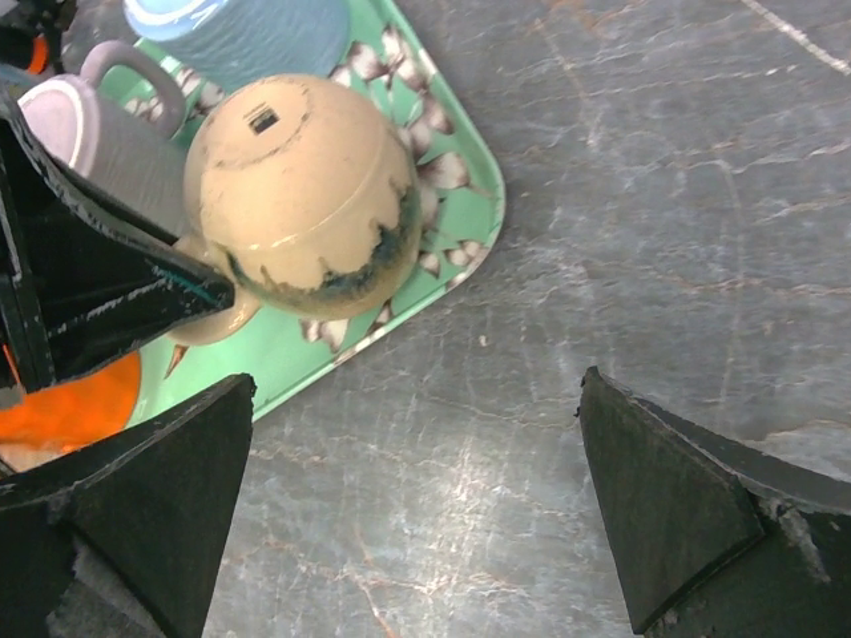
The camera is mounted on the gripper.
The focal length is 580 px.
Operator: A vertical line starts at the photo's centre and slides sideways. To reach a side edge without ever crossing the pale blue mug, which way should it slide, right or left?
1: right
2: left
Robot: 1
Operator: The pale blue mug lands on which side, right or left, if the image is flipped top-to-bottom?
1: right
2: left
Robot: 2
